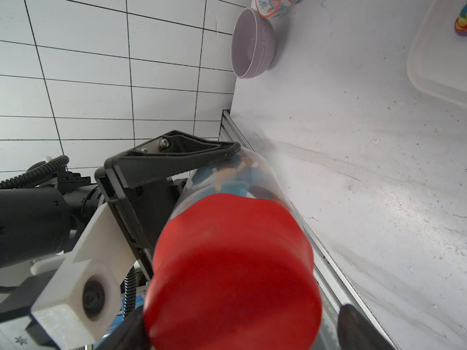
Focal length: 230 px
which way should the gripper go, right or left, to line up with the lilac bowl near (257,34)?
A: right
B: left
A
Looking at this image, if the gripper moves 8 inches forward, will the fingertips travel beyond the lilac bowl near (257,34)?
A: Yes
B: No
B
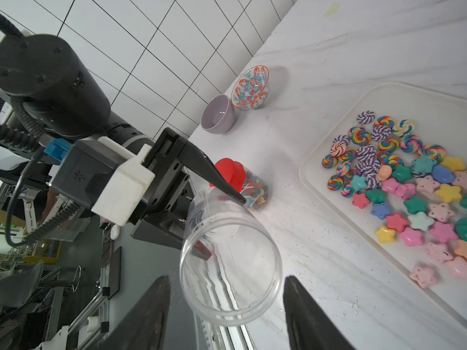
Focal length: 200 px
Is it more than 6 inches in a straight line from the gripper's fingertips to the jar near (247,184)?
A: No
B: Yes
B
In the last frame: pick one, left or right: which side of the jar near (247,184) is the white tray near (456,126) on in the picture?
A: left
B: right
B
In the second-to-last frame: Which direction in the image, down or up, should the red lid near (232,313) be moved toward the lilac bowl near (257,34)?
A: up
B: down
A
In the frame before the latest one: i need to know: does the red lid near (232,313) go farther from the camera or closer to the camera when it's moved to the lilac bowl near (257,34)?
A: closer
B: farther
B
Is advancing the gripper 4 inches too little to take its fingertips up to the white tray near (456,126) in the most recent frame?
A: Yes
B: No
A
